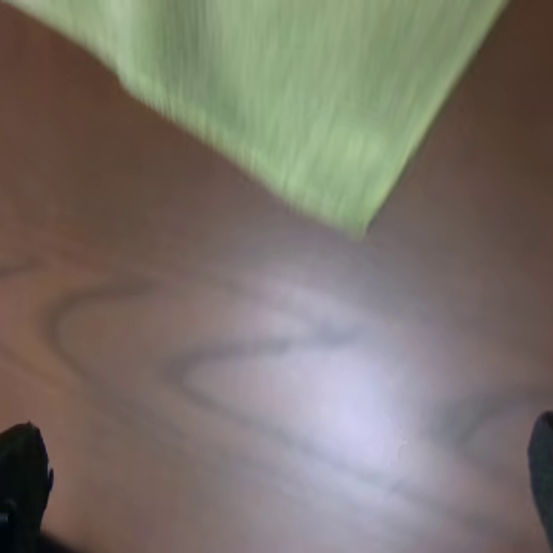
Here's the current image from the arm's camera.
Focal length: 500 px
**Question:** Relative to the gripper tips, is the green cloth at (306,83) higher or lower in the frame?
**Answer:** higher

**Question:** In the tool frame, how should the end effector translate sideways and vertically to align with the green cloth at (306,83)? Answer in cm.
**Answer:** 1.1 centimeters to the right, then 5.8 centimeters up

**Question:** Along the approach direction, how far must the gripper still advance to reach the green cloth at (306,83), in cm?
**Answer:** ~13.9 centimeters

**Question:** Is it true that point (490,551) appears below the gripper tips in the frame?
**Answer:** yes

